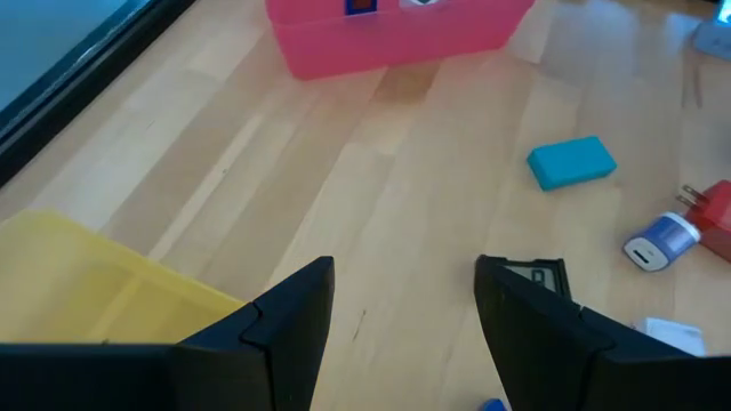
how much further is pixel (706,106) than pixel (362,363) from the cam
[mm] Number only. 113
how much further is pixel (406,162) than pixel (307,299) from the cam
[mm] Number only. 244
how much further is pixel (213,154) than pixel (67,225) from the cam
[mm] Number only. 94
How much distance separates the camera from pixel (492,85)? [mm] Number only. 367
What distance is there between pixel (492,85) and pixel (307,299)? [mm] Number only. 350
